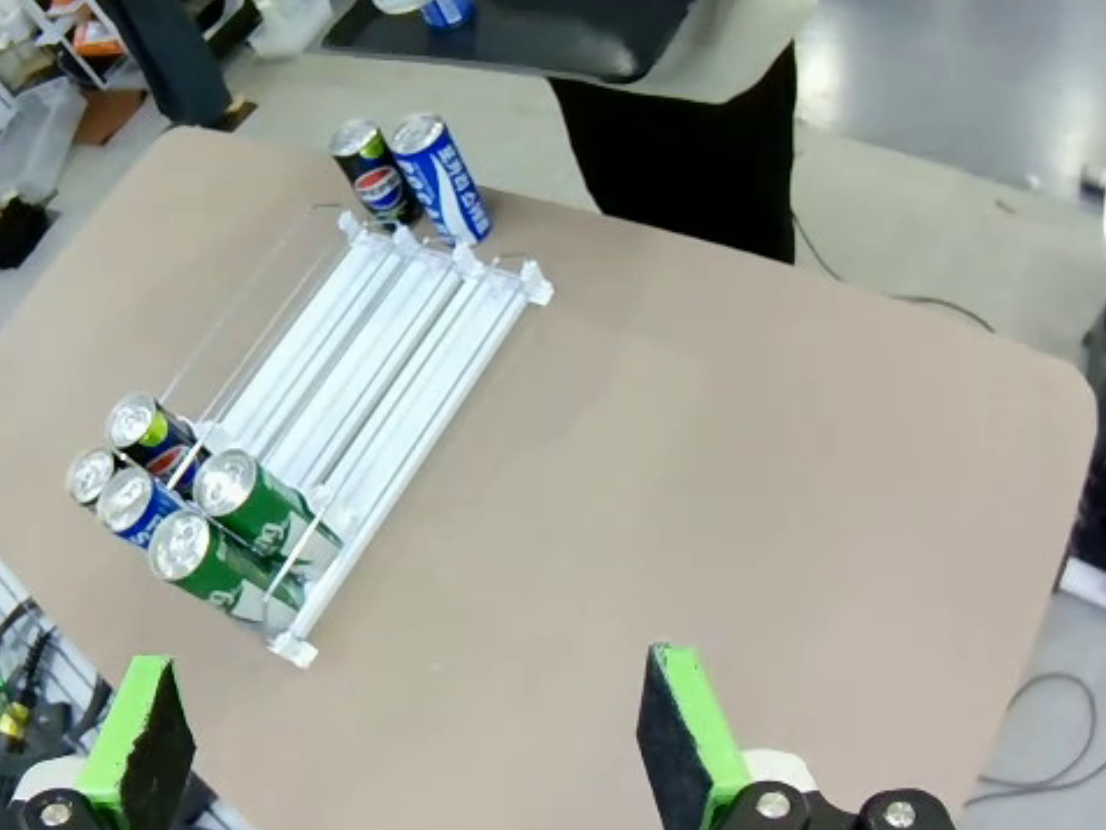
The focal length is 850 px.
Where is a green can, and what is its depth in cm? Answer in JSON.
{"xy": [235, 491], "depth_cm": 56.1}
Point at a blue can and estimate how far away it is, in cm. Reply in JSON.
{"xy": [133, 507], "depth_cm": 59.1}
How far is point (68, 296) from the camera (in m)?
1.036
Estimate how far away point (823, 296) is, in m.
0.623
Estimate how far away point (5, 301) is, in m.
2.908
